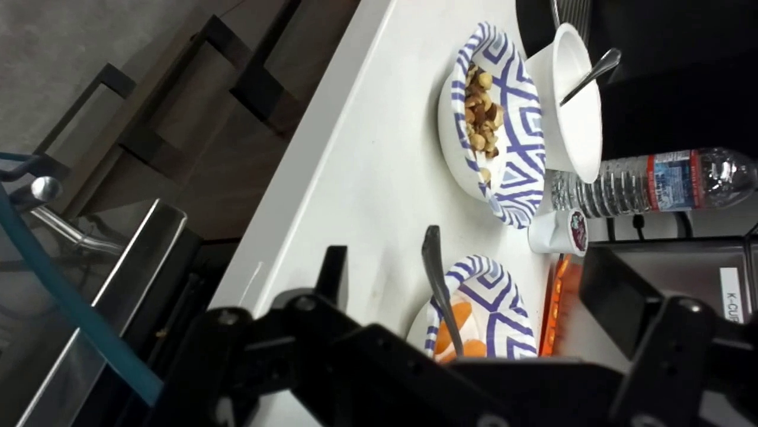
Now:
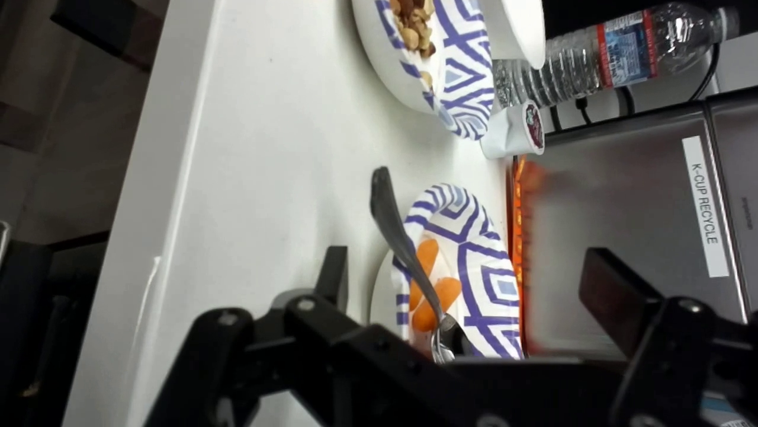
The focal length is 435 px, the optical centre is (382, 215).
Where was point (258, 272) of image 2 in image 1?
hidden
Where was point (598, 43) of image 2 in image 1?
[647, 171]
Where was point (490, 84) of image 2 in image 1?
[540, 188]
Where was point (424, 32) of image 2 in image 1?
[491, 138]
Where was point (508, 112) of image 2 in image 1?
[557, 215]
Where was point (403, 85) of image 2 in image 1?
[465, 176]
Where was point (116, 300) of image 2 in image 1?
[240, 278]
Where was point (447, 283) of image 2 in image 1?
[474, 343]
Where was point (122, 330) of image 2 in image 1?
[242, 297]
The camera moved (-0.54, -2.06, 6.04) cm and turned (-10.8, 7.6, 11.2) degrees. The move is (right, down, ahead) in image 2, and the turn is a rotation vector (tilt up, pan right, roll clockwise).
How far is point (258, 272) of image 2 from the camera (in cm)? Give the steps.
Match in image 1: hidden, so can't triangulate
Depth by eye ≈ 16.3 cm
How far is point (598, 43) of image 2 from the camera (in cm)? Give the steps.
Match in image 1: (647, 171)
Lens distortion: small
Corrected for the turn = (647, 171) rotated by (10.8, -7.6, -11.2) degrees = (563, 47)
Parallax in x = 563 − 598 = -35 px
Pixels from centre = 563 − 382 = 181 px
Depth = (focal length × move right − pixels from centre × move ahead) ÷ parallax = (435 × (-0.54) − 181 × 6.04) ÷ (-35) = (-234.9 − 1093.24) ÷ (-35) = -1328.14 ÷ (-35) = 37.9 cm
